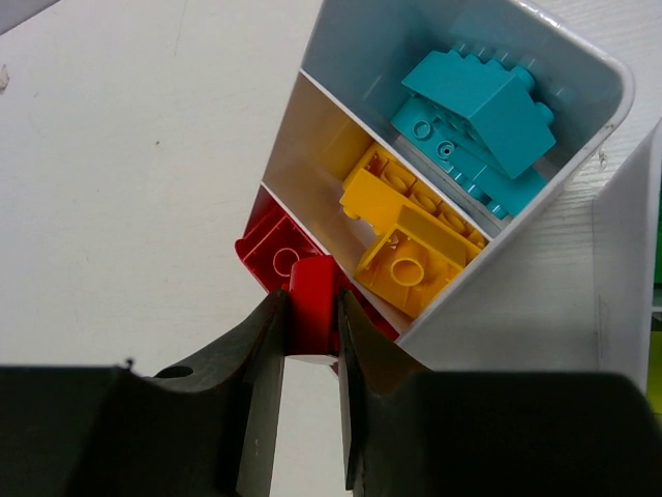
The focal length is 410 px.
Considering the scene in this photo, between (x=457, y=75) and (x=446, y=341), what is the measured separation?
15.0cm

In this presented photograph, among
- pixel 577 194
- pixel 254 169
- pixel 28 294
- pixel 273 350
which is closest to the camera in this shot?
pixel 273 350

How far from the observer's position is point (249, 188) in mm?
301

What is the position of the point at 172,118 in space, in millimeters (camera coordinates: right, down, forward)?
(-132, -113, 335)

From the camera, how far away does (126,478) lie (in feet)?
0.132

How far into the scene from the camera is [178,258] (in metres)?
0.336

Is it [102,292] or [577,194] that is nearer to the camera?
[577,194]

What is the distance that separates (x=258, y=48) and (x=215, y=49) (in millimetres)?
41

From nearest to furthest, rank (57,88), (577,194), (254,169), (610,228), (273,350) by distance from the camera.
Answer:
(273,350) < (610,228) < (577,194) < (254,169) < (57,88)

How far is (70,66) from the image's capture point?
1.300 ft

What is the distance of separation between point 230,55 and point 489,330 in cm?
26.8

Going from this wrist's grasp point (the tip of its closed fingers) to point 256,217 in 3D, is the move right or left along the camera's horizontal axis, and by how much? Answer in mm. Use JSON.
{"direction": "left", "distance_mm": 31}

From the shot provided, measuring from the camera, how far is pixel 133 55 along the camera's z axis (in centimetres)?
35.5

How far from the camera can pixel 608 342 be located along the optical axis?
163 mm

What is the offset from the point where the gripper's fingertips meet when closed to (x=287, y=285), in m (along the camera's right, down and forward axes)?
(-0.014, -0.003, 0.035)

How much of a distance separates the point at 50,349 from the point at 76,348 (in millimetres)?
46

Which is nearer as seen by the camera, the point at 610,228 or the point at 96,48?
the point at 610,228

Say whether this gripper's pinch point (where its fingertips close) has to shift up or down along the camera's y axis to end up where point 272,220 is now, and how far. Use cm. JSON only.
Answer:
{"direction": "up", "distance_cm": 3.4}

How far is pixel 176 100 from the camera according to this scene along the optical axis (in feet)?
1.092

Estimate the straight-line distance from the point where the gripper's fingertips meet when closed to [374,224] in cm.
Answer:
4.7

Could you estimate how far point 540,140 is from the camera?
13.5 cm

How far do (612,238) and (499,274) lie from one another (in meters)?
0.082

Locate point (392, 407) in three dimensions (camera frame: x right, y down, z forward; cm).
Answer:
(0.7, 1.7, 4.4)

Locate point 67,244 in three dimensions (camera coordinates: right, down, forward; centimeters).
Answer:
(-26.6, -1.0, 40.5)

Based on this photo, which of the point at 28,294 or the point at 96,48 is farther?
the point at 28,294

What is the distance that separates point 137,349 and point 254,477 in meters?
0.317

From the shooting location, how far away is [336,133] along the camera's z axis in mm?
191
